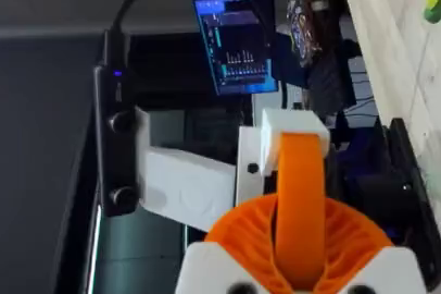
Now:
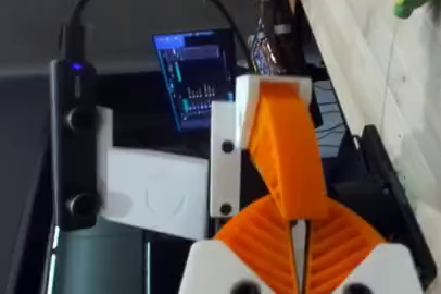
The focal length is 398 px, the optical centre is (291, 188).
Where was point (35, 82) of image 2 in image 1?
[81, 42]
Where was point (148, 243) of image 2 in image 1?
hidden
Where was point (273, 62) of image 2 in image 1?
[309, 39]
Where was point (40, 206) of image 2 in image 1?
[87, 162]
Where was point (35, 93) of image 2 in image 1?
[81, 52]
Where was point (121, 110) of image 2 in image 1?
[162, 71]
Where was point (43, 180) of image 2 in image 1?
[90, 138]
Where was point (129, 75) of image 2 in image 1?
[170, 36]
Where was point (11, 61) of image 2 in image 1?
[59, 20]
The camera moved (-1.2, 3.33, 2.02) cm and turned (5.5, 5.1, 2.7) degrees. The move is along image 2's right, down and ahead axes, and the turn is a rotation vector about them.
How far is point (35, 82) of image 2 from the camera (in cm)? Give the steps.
In image 1: (81, 42)
Lens distortion: small
Without the rotation = (81, 42) rotated by (-5.5, -5.1, -2.7) degrees = (34, 89)
Shift in y = 89 - 82 = 7 px, too small to triangulate
Depth by eye: about 280.6 cm
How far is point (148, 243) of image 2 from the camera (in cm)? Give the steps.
In image 1: hidden, so can't triangulate
Depth by eye: about 300.1 cm
